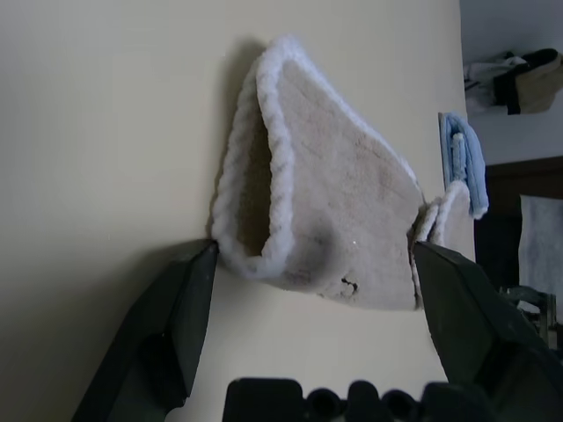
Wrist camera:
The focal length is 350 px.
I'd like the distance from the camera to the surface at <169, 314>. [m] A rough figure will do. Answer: approx. 0.07 meters
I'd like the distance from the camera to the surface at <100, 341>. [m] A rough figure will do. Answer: approx. 0.11 meters
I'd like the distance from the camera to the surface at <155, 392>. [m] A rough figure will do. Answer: approx. 0.07 meters
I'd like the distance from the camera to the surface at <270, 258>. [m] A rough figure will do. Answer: approx. 0.12 meters
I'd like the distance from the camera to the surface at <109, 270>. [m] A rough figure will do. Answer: approx. 0.11 meters
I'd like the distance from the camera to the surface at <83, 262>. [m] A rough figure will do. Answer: approx. 0.10 meters
